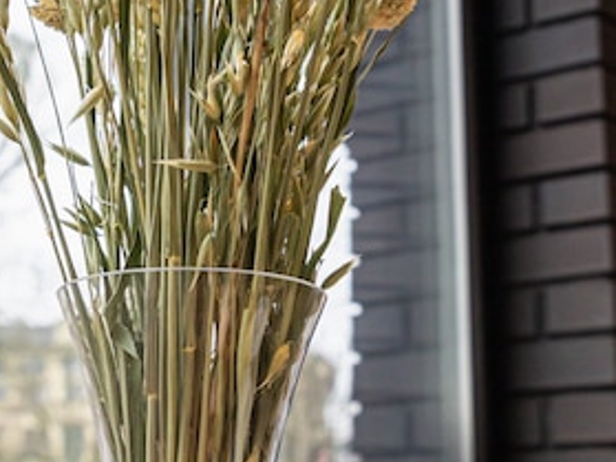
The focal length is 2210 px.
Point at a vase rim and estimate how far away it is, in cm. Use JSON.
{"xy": [190, 270], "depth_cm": 94.0}
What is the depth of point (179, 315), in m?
0.940
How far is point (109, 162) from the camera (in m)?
0.990
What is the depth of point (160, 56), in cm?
98.1
